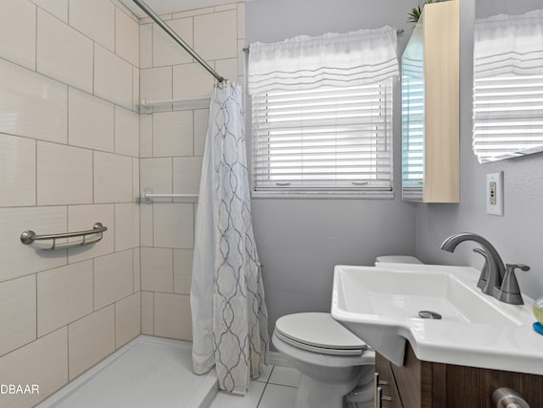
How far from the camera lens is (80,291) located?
162 cm

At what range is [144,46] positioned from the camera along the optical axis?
208 centimetres

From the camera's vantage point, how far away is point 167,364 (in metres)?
1.80

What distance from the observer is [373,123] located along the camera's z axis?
70.4 inches

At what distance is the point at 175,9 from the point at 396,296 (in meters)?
2.19

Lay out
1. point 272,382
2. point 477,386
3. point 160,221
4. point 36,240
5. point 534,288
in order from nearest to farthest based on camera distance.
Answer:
point 477,386
point 534,288
point 36,240
point 272,382
point 160,221

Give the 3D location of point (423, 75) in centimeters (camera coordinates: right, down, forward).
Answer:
(64, -54, 126)

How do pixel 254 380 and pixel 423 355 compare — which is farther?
pixel 254 380

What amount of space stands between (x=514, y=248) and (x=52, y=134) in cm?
194

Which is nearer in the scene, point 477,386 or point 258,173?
point 477,386

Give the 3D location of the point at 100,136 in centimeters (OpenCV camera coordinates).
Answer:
(-102, -41, 176)

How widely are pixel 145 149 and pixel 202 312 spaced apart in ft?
3.90

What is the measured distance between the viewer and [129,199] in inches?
78.8

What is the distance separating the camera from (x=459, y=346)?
0.48 m

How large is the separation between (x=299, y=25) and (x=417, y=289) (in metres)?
1.67

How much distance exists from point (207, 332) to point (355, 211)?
1.14 m

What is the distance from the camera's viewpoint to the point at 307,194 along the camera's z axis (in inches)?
72.7

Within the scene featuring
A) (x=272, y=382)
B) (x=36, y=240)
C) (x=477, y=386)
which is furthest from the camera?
(x=272, y=382)

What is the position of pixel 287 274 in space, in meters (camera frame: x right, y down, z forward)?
(0.10, 0.45, 1.89)

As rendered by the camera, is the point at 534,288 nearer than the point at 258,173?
Yes

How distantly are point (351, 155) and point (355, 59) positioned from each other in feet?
1.85

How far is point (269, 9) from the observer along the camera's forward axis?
189 cm

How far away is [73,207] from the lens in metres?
1.59
